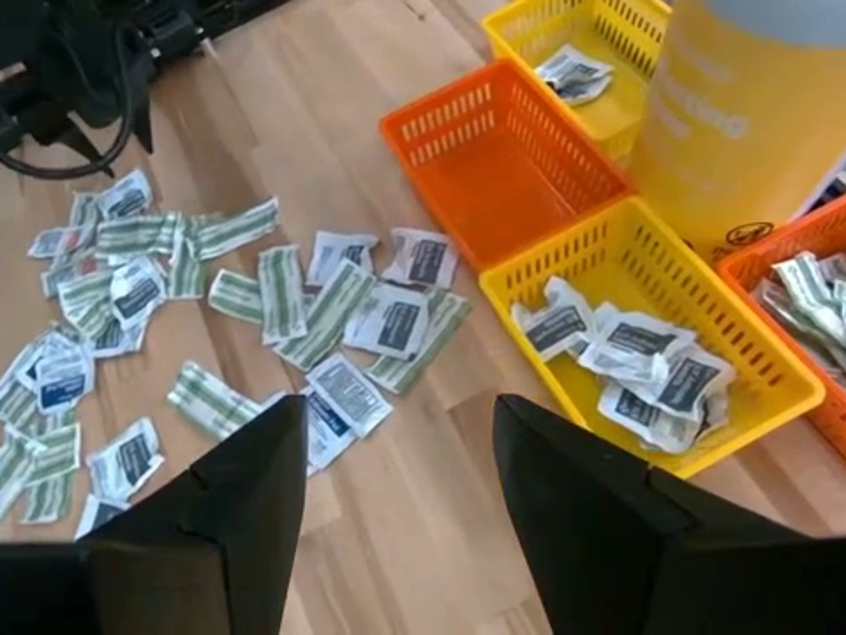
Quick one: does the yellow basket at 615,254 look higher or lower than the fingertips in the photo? Higher.
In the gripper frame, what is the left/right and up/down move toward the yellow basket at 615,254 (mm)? Right: 166 mm, then down: 40 mm.
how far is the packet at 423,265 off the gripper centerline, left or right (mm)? Right: 40 mm.
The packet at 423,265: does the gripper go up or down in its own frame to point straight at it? Down.
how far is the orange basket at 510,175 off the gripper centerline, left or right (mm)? Right: 109 mm.
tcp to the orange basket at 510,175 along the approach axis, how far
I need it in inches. 14.0 in.
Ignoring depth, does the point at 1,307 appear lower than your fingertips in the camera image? No.
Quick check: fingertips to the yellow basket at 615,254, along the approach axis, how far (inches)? 11.0 in.
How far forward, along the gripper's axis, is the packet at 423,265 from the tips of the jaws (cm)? 31.5 cm.
